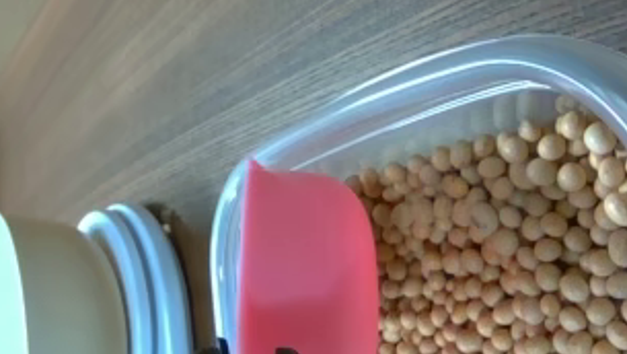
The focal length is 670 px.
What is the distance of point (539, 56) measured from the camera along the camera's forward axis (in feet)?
0.414

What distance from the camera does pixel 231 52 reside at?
36.1 centimetres

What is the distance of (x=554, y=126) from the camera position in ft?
0.523

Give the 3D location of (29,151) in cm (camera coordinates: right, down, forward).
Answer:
(-32.3, -2.9, 73.1)

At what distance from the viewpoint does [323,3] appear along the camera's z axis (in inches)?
11.66

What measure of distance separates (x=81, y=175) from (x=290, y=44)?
33.0 cm

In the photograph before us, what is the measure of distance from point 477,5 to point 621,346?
4.75 inches

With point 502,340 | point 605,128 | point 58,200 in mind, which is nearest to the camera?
point 605,128

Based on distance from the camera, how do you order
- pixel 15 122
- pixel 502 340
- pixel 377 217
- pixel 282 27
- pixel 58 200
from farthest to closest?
pixel 15 122 → pixel 58 200 → pixel 282 27 → pixel 377 217 → pixel 502 340

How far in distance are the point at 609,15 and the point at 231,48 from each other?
0.700 feet

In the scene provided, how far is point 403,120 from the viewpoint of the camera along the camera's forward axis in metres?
0.166

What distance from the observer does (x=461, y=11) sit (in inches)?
9.23

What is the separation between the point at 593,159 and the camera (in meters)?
0.155

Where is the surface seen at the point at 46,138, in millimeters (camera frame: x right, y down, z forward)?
(-279, -39, 673)

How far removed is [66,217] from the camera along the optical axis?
2.007ft

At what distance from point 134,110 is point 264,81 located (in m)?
0.175

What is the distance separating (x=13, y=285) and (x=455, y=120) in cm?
39.5

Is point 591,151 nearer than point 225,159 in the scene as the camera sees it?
Yes

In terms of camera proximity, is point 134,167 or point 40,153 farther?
point 40,153

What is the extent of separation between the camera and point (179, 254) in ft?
1.369

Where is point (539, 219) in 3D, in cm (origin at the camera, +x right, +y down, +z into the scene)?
(5.5, 1.0, 17.0)

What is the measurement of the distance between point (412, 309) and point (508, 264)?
0.033m

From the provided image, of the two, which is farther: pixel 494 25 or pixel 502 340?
pixel 494 25
